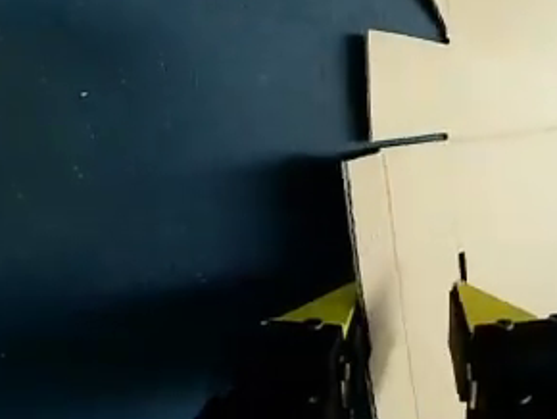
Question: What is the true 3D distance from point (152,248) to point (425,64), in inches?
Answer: approx. 4.4 inches

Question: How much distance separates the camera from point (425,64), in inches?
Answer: approx. 5.3 inches

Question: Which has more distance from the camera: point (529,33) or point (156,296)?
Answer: point (529,33)

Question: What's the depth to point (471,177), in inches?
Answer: approx. 5.9 inches

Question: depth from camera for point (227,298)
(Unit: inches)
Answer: approx. 4.4 inches

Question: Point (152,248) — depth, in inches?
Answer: approx. 4.0 inches

